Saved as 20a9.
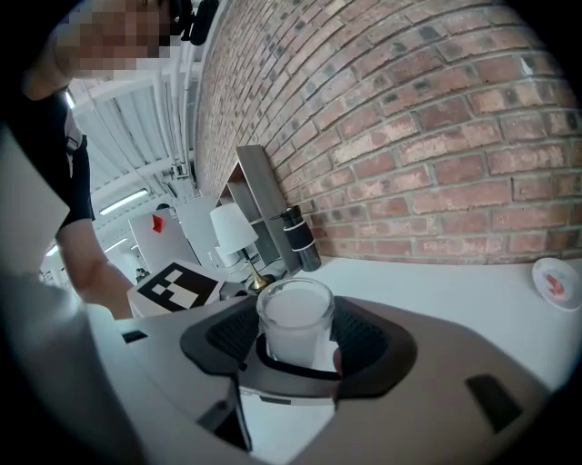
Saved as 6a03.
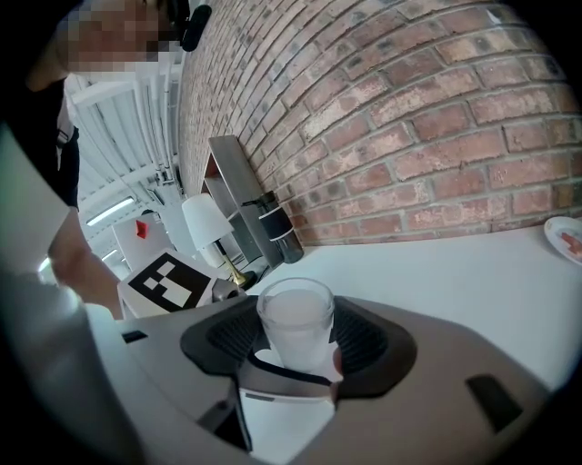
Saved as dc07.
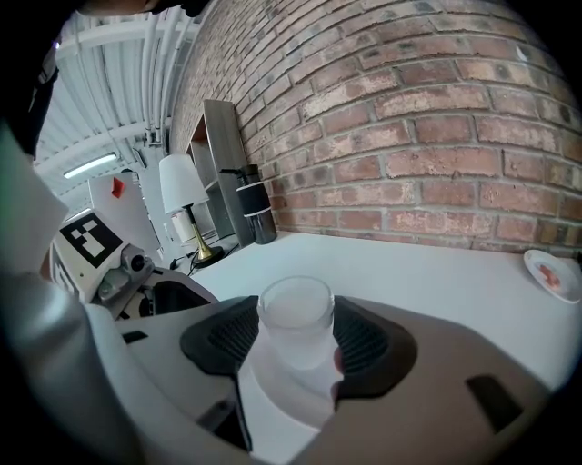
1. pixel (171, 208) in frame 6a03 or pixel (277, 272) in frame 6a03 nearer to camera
pixel (277, 272) in frame 6a03
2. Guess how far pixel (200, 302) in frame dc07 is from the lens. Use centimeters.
around 14.3 centimetres
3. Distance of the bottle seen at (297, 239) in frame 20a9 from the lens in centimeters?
around 47.8 centimetres
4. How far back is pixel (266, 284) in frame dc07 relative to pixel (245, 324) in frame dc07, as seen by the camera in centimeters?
around 18.2 centimetres
